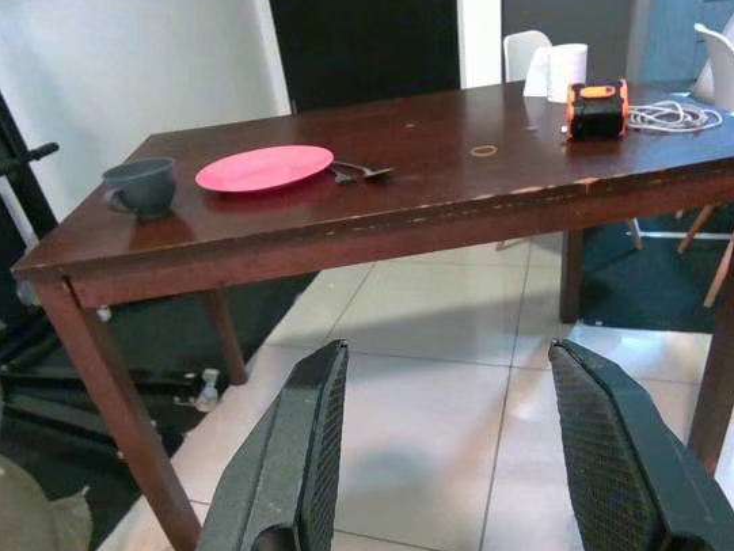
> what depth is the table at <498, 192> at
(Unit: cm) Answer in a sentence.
The table at <498, 192> has a depth from the camera of 65.9 cm.
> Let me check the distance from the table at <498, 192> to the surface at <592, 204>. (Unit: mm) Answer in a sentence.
The 3D distance between the table at <498, 192> and the surface at <592, 204> comes to 124 mm.
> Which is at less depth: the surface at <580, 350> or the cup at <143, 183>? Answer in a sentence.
In the comparison between the surface at <580, 350> and the cup at <143, 183>, the closer to the camera is the surface at <580, 350>.
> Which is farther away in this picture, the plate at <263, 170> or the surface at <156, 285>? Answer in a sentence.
Of the plate at <263, 170> and the surface at <156, 285>, the camera is farther from the plate at <263, 170>.
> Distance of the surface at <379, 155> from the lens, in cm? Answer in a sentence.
From the lens, the surface at <379, 155> is about 87.9 cm away.
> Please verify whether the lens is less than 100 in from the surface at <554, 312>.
yes
